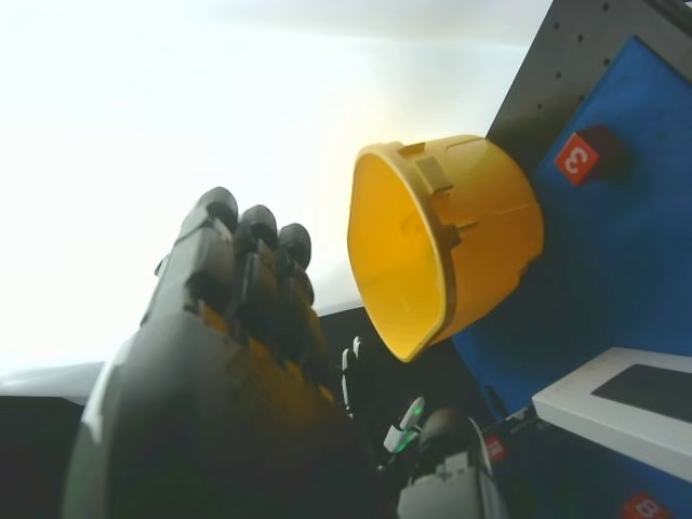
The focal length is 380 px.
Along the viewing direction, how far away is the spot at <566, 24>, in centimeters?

27.7 centimeters

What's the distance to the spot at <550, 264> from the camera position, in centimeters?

35.9 centimeters

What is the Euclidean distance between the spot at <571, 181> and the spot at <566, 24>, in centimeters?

12.4 centimeters

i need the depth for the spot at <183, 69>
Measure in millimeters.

319 millimeters

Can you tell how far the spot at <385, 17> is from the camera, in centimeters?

31.5 centimeters

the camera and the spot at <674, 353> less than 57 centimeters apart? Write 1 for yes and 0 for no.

1

